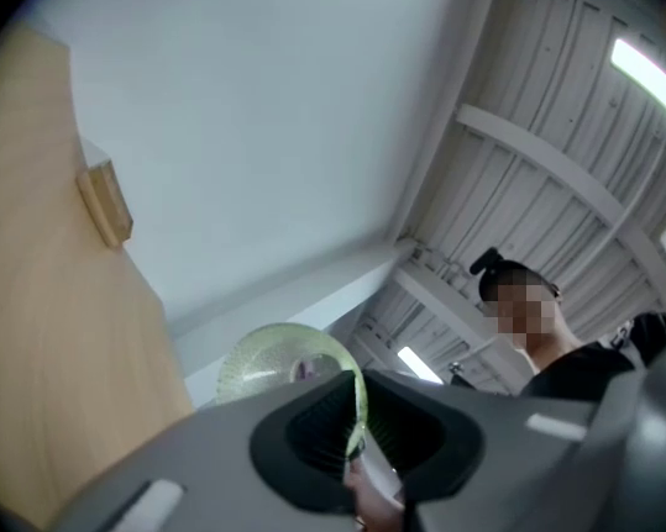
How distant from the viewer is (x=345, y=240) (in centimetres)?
137.7

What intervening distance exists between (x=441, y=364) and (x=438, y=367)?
4.18 inches

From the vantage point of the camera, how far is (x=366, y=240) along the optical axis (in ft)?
5.172

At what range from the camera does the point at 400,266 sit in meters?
1.886

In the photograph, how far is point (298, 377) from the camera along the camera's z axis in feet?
0.377

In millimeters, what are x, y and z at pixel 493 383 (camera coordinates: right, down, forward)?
(1997, 1451, 1579)

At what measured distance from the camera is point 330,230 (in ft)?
3.931

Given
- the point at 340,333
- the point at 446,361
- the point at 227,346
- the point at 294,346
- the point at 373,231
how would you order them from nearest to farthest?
the point at 294,346, the point at 227,346, the point at 373,231, the point at 446,361, the point at 340,333

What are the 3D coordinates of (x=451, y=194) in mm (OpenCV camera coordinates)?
(1061, -670, 1456)

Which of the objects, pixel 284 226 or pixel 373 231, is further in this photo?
pixel 373 231

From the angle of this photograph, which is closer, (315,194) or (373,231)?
(315,194)

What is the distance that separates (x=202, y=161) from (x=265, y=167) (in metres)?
0.237

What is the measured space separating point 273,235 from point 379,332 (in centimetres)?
272.5

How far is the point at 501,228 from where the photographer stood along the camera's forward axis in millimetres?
1218

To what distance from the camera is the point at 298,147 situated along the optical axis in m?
0.709

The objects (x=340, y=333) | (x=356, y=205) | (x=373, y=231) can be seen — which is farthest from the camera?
(x=340, y=333)

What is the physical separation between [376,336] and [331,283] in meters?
2.322

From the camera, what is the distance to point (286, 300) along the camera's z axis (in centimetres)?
114.9

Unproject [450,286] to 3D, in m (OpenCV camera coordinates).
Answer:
(1.270, 0.216, 1.786)

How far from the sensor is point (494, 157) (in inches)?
41.51

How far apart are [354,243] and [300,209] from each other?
652 millimetres

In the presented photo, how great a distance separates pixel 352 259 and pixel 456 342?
5.702 ft

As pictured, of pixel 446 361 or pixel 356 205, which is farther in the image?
pixel 446 361
